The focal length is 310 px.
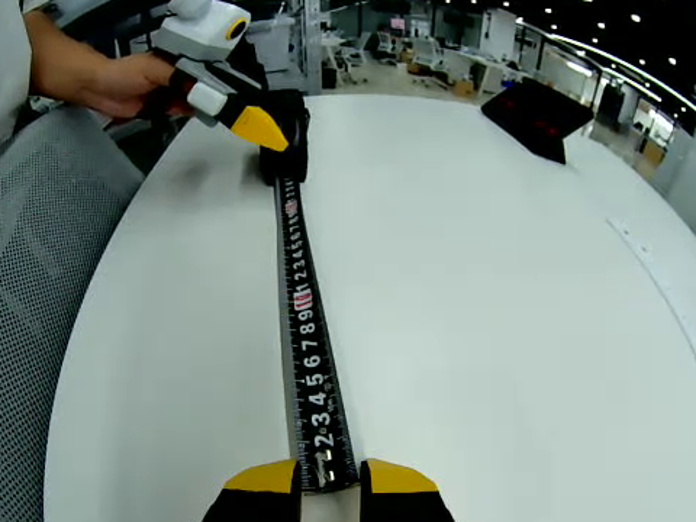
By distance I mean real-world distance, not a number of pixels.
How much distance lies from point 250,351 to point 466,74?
5.09 meters

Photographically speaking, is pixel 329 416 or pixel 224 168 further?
pixel 224 168

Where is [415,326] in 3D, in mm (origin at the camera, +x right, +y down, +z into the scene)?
(41, 39, 178)

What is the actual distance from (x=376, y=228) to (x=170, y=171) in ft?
0.89

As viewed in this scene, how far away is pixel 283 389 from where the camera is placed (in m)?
0.15

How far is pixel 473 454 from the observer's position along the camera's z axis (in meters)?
0.12

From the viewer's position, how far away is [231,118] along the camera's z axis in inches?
9.07

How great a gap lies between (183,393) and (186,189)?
230mm

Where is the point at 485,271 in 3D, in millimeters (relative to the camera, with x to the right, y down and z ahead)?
(102, 6, 214)

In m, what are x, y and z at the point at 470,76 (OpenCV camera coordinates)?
(1.867, -2.900, 3.824)

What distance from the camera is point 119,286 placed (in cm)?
19.2

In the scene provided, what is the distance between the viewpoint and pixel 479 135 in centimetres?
43.3

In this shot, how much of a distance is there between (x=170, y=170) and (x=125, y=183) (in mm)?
62

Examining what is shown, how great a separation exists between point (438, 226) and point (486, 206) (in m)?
0.07

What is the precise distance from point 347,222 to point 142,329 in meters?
0.17

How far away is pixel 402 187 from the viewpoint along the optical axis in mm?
289

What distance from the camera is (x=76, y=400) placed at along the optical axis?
0.12 metres

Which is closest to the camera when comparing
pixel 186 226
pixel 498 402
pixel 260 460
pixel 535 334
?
pixel 260 460

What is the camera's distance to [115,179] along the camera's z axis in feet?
0.95

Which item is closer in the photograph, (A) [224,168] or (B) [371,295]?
(B) [371,295]

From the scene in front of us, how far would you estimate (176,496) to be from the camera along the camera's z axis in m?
0.10

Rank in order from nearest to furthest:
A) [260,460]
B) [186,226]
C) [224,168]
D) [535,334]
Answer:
[260,460] < [535,334] < [186,226] < [224,168]
